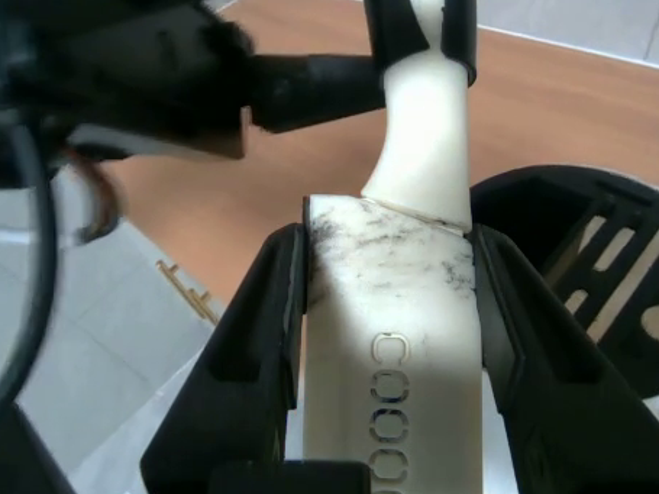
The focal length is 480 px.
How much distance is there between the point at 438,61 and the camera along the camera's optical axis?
126mm

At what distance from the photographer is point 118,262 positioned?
3.572 feet

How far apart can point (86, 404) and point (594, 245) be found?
4.172 feet

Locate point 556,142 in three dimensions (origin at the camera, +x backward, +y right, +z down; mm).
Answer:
(-589, 290, -133)

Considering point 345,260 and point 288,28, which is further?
point 288,28

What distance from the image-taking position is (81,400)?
46.42 inches

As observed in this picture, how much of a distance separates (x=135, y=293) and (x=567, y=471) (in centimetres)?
120.0

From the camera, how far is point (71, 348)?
1.101m

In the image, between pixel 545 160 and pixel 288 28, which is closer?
pixel 545 160

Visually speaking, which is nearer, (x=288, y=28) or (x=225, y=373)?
(x=225, y=373)

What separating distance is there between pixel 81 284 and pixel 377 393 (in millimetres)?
1093

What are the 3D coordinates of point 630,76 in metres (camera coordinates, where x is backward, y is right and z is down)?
(-0.646, 0.425, -0.241)

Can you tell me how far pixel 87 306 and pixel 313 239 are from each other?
1.110m

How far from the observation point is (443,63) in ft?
0.416

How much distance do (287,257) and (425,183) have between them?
0.131ft

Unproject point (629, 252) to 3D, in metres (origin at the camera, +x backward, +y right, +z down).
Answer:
(-0.231, 0.151, 0.003)

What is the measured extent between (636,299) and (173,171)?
2.096 ft

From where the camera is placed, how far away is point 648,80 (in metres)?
0.633

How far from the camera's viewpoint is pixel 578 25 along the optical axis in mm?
670

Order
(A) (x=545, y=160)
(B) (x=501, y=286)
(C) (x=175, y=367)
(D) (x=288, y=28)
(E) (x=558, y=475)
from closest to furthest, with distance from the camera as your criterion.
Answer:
1. (E) (x=558, y=475)
2. (B) (x=501, y=286)
3. (A) (x=545, y=160)
4. (D) (x=288, y=28)
5. (C) (x=175, y=367)

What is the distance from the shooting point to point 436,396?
0.110 m

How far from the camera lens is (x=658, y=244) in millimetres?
229

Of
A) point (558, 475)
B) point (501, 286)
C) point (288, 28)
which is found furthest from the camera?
point (288, 28)
